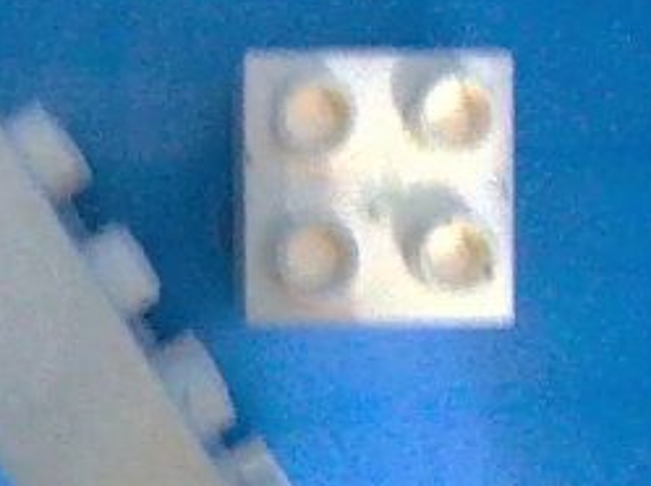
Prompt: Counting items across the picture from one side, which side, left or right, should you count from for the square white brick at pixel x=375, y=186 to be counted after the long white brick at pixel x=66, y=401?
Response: left

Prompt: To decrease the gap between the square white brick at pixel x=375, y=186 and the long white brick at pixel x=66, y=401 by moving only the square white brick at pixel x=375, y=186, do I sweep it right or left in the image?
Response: left

